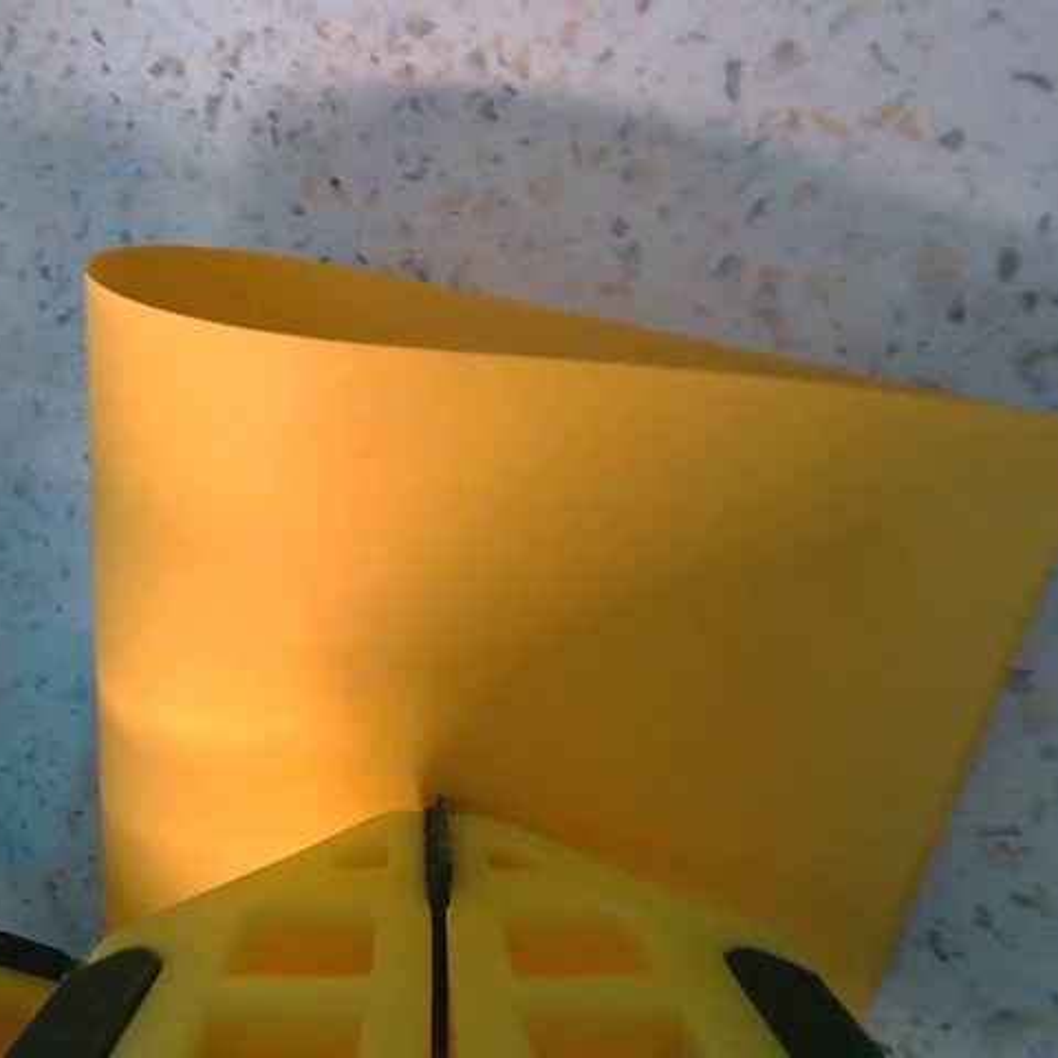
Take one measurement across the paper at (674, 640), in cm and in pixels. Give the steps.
True span: about 10.5 cm
Edge pixels: (96, 579), (1004, 676)
Apparent span = sqrt((1004 - 96)^2 + (676 - 579)^2) = 913 px
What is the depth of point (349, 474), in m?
0.091
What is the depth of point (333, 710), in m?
0.098
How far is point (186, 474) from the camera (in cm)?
10.3
